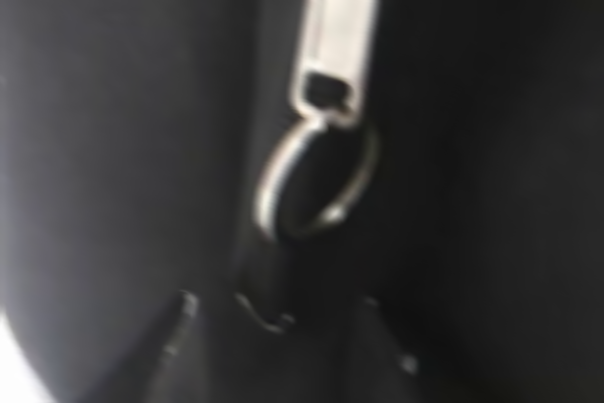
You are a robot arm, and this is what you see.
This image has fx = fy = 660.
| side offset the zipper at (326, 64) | right 0.6 cm |
